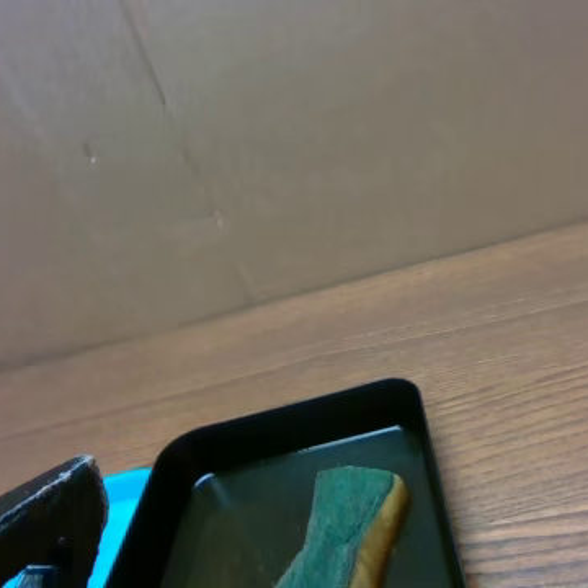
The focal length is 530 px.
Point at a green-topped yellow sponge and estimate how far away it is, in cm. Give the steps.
Pixel: (358, 492)
Endpoints: (309, 521), (389, 549)
Apparent span = sqrt((389 - 309)^2 + (549 - 521)^2) = 85 px
Real span ≈ 4.6 cm
Distance from the camera = focal length * real span / apparent span = 530 * 4.6 / 85 = 28.7 cm
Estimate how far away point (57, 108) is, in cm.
54.6
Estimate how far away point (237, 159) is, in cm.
57.2
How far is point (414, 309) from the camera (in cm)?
53.5
